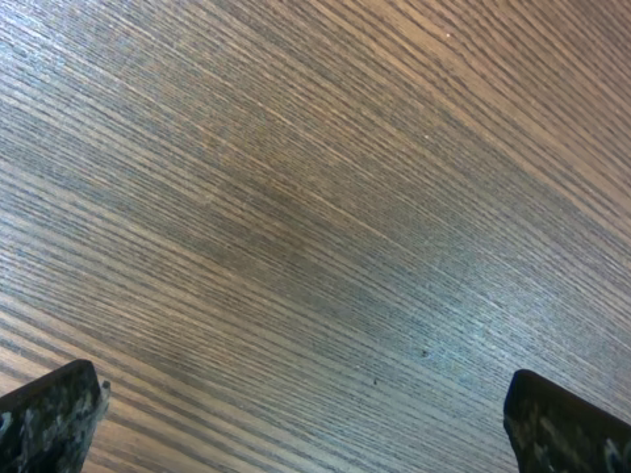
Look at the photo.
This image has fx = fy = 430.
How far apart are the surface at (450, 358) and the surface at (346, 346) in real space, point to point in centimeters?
4.1 centimeters
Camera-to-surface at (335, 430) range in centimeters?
15.4 centimeters
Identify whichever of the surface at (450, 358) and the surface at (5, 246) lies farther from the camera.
the surface at (450, 358)
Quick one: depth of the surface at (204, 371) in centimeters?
13.9 centimeters
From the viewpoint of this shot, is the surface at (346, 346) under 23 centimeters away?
yes
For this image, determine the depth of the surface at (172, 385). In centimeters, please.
13.8 centimeters
